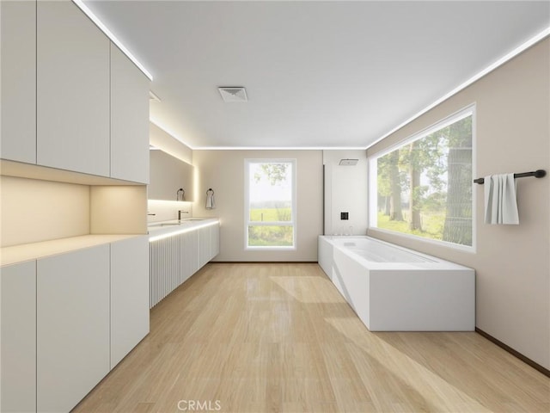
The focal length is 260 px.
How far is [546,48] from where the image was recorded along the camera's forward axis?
189 centimetres

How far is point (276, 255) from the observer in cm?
550

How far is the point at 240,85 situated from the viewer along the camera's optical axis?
8.61ft

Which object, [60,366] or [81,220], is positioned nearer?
[60,366]

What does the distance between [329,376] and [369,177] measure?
4.38m

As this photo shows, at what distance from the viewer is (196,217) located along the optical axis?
5441 millimetres

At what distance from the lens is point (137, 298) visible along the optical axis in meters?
2.17

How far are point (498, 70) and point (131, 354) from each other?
3.95 m

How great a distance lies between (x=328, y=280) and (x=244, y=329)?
6.85 ft

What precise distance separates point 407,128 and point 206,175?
384cm

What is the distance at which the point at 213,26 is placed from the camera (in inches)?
70.2

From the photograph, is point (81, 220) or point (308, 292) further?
point (308, 292)

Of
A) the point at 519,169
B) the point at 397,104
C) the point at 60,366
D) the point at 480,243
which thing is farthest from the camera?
the point at 397,104

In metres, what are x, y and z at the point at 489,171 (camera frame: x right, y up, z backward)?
(1.99, 0.32, -2.39)

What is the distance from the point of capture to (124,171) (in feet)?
6.55

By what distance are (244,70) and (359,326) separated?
271 centimetres

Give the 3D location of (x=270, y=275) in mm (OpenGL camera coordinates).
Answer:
(-83, -1214, -4516)

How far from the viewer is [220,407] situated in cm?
156

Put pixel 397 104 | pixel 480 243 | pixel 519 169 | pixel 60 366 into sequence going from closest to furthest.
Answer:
pixel 60 366
pixel 519 169
pixel 480 243
pixel 397 104

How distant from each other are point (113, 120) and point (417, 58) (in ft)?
8.08

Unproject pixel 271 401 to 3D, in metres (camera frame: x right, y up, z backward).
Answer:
(-0.02, -1.21, -1.60)

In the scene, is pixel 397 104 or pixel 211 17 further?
pixel 397 104

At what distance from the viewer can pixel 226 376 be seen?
1837 millimetres
